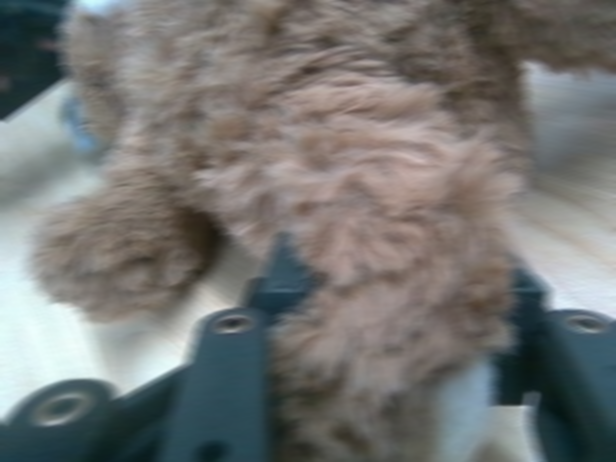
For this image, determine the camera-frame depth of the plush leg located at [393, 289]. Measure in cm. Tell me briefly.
Estimated at 6.8 cm.
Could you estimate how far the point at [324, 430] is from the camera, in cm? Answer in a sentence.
Its depth is about 6.6 cm.
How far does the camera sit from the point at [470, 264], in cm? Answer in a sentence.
That's 6.8 cm.
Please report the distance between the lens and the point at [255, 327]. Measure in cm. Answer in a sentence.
I'd estimate 7.2 cm.
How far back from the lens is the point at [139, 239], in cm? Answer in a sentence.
That's 16.3 cm.
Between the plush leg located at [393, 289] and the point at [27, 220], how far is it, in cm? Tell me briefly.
About 31.6 cm apart.
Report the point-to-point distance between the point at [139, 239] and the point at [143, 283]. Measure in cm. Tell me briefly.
About 2.0 cm apart.
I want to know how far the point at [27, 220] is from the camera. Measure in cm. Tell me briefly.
30.7 cm.
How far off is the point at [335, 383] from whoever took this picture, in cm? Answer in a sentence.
The camera is 6.7 cm from the point at [335, 383].
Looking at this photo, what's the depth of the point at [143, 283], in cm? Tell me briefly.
Estimated at 17.2 cm.
